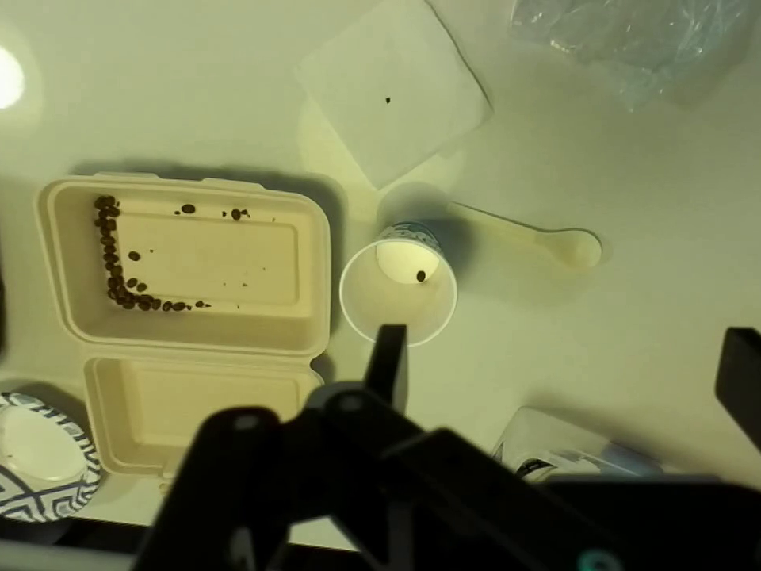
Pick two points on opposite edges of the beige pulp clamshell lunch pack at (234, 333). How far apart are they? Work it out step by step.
Real size ≈ 23.0 cm
Edge pixels: (71, 333), (329, 333)
Size in the image = 329 - 71 = 258 px
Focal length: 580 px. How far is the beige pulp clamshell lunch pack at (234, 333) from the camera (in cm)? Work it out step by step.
Distance from the camera = focal length · real size / size in the image = 580 · 23.0 / 258 = 51.7 cm
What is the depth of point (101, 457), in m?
0.58
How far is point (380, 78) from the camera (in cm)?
48.4
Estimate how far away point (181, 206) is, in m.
0.52
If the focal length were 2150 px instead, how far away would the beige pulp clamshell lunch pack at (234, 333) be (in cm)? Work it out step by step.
Distance from the camera = focal length · real size / size in the image = 2150 · 23.0 / 258 = 191.7 cm
